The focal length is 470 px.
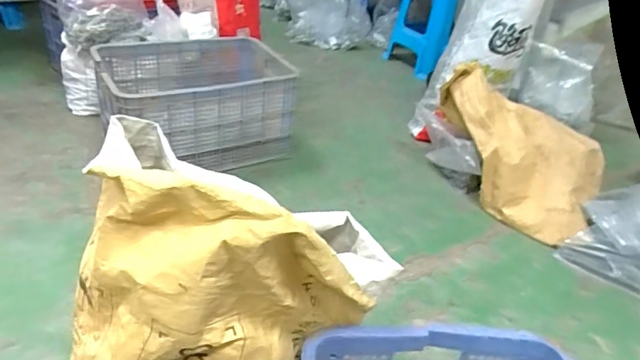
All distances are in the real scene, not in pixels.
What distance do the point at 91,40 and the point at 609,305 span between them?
158.0 centimetres

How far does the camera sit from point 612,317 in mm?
1048

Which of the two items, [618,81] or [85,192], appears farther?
[618,81]

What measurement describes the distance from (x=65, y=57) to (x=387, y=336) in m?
1.439

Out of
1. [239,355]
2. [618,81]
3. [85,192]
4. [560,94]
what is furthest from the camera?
[618,81]

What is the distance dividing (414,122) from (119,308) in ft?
4.698

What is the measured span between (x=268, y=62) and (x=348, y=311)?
1169mm

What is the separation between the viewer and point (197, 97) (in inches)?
47.52

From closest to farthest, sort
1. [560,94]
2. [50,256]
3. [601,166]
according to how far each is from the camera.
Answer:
[50,256] < [601,166] < [560,94]

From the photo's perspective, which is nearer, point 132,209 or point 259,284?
point 132,209

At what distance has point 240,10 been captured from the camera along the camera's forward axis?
1716 mm

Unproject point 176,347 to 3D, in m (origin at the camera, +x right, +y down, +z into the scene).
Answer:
(-0.143, 0.167, 0.471)

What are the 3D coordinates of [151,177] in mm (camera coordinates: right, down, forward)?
(-150, -2, 421)

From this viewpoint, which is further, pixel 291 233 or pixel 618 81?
pixel 618 81

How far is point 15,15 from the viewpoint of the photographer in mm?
2079

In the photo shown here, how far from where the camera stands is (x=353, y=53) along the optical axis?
271.9 cm

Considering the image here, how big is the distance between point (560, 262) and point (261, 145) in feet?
2.889

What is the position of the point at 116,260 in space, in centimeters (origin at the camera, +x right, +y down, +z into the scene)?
(-19.8, 7.8, 45.9)

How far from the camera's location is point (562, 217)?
1.251 m

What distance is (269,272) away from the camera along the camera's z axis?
1.526 ft

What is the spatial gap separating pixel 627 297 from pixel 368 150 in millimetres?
802

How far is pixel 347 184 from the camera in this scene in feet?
4.558

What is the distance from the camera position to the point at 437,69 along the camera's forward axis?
67.78 inches
